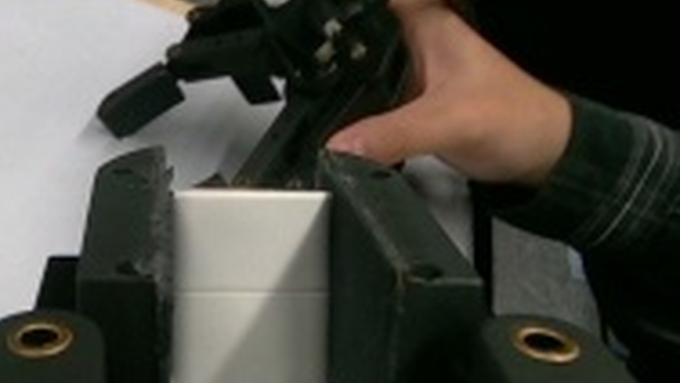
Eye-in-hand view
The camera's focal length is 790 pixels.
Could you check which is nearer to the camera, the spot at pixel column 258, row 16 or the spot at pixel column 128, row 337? spot at pixel column 128, row 337
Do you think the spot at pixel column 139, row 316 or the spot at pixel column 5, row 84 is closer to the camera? spot at pixel column 139, row 316
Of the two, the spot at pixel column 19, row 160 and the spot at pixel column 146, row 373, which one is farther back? spot at pixel column 19, row 160
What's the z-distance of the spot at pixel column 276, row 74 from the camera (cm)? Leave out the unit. 35.1
